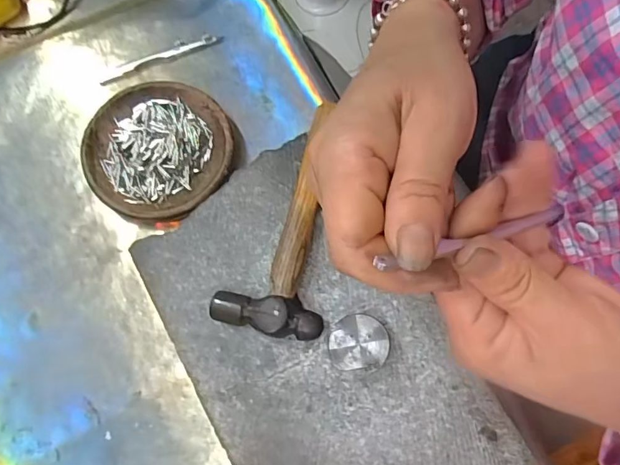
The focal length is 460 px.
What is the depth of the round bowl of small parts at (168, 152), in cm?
35.7
